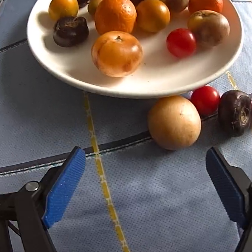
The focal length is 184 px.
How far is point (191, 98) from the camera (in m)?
0.162
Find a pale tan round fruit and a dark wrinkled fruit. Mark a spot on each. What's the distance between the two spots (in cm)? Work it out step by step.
Pale tan round fruit: at (174, 123), depth ~ 13.5 cm
Dark wrinkled fruit: at (234, 112), depth ~ 14.1 cm
Offset across the image ~ 5.3 cm
Depth offset = 14.1 - 13.5 = 0.6 cm
Straight-line distance = sqrt(offset across the image**2 + depth offset**2) = sqrt(5.3**2 + 0.6**2) = 5.3 cm
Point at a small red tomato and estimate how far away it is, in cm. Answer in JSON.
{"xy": [205, 101], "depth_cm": 15.5}
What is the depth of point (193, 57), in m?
0.184
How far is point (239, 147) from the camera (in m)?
0.159
